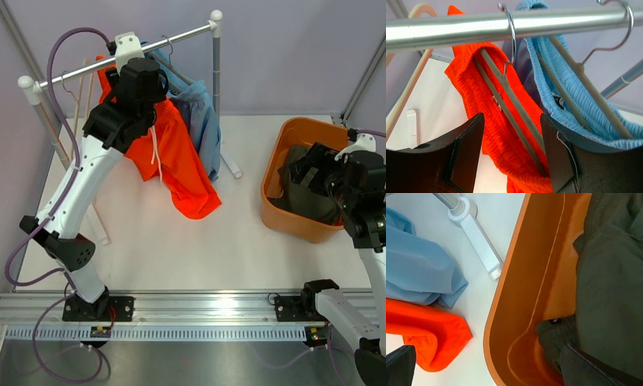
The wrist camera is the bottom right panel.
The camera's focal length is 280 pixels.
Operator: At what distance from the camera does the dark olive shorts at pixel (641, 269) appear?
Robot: 28.8 centimetres
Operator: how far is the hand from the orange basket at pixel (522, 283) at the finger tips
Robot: 22.5 centimetres
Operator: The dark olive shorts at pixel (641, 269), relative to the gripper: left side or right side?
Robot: right
